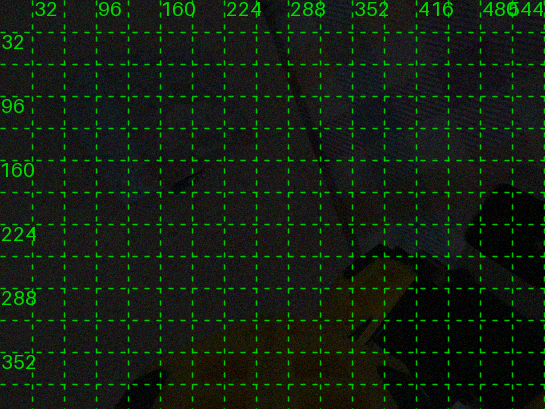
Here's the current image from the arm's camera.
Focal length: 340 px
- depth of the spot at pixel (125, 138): 287 millimeters
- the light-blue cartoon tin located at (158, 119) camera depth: 316 millimeters
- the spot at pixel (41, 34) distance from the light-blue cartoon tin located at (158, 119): 155 millimeters
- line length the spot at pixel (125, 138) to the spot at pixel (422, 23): 590 millimeters
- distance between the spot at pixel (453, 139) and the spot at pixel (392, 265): 542 millimeters
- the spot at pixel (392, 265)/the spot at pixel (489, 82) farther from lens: The spot at pixel (489, 82)
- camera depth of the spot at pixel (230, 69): 561 millimeters
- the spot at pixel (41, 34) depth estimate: 333 millimeters
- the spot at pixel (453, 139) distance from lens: 613 millimeters
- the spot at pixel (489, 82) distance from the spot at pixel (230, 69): 444 millimeters
